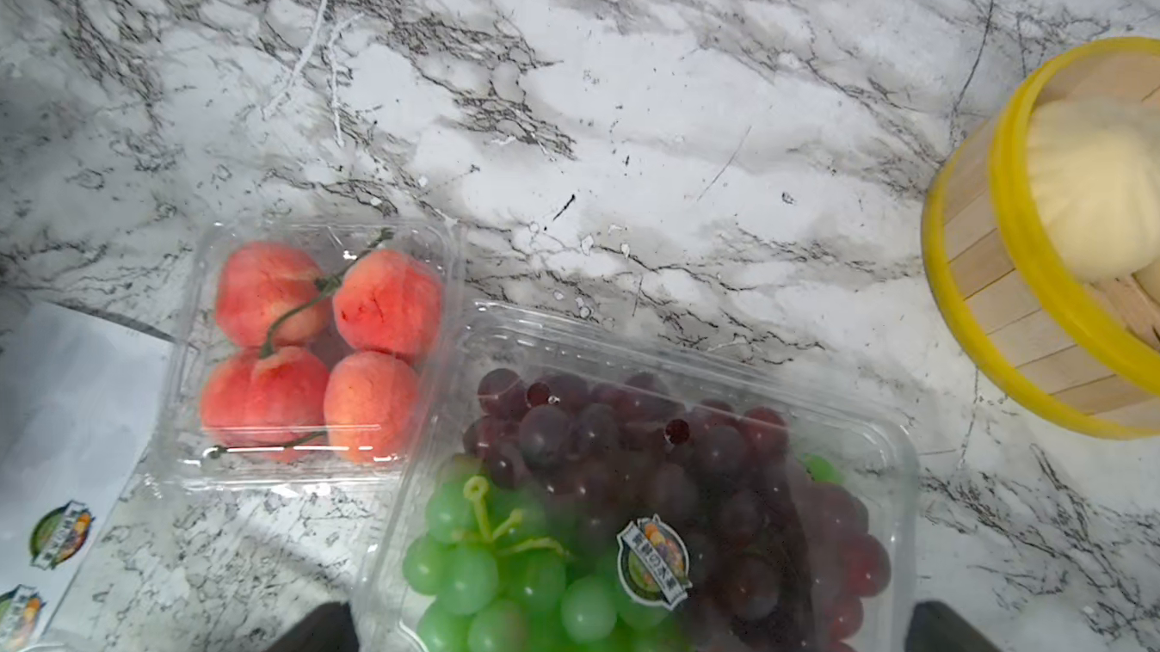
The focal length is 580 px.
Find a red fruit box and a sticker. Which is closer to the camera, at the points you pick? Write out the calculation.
Red fruit box: pixel (321, 305), depth ≈ 23.1 cm
Sticker: pixel (653, 560), depth ≈ 17.3 cm
Compare the depths: 17.3 < 23.1
Closer to the camera: sticker
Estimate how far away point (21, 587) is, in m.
0.218
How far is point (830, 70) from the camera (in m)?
0.340
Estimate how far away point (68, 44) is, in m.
0.299
